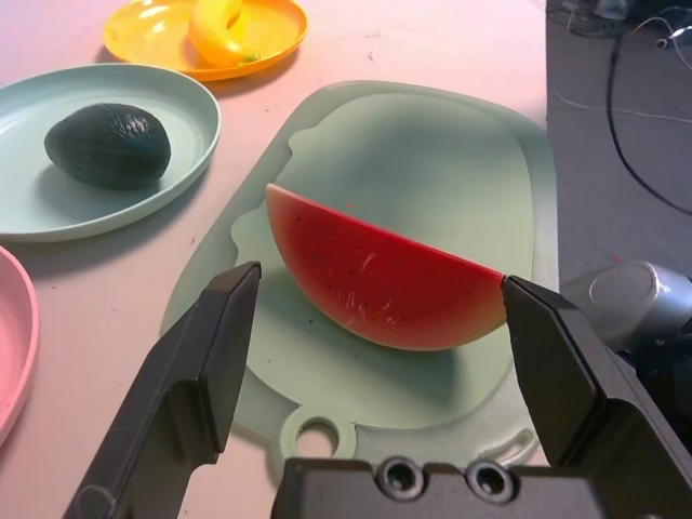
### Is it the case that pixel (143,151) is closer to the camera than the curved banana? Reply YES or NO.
YES

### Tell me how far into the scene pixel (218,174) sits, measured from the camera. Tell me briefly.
The camera is 29.8 cm from pixel (218,174).

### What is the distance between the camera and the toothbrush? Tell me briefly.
I can't answer that: there isn't a toothbrush in the photo.

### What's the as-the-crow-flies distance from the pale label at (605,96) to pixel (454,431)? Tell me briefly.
The camera can't see the pale label from here.

